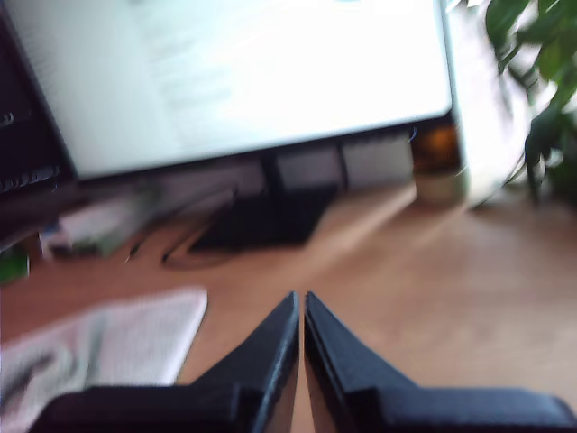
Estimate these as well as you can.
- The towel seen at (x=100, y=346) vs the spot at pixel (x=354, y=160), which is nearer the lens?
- The towel seen at (x=100, y=346)
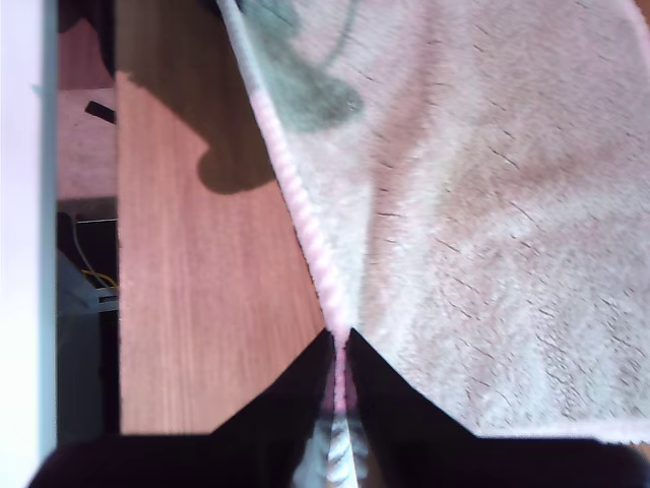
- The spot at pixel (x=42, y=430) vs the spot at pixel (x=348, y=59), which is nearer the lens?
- The spot at pixel (x=42, y=430)
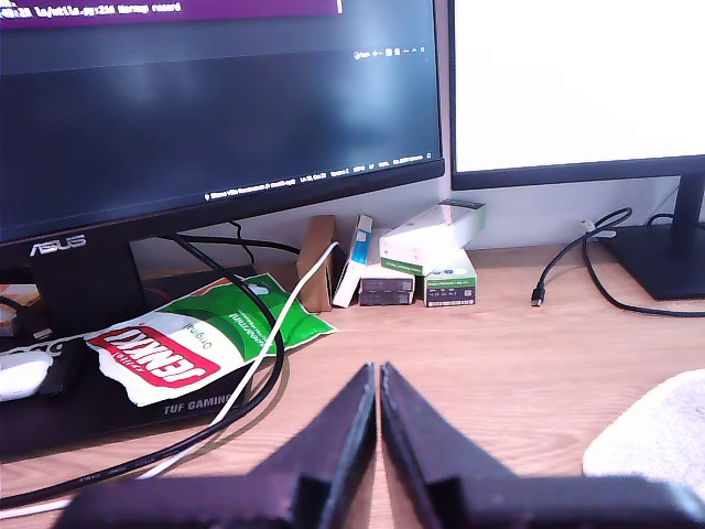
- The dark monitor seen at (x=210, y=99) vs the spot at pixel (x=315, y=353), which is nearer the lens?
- The dark monitor seen at (x=210, y=99)
